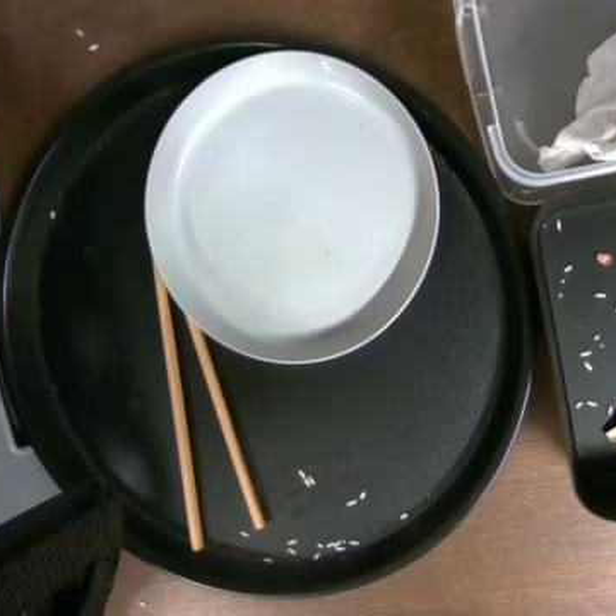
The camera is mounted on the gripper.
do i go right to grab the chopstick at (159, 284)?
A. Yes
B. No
B
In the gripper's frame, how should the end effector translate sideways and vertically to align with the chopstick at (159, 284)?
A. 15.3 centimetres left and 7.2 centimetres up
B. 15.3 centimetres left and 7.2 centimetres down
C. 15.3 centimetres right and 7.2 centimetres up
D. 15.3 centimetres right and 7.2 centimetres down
B
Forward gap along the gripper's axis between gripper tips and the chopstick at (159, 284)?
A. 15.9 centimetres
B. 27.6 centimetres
B
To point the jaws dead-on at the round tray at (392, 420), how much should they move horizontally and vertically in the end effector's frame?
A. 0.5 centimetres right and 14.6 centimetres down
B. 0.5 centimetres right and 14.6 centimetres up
A
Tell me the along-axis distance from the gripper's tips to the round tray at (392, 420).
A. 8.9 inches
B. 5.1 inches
A
